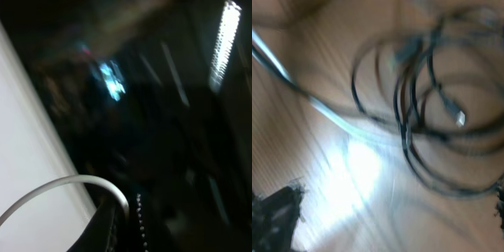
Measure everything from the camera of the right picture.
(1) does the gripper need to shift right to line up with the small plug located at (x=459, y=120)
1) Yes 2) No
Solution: 1) Yes
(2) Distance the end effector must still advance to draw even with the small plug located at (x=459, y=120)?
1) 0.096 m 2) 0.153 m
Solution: 2) 0.153 m
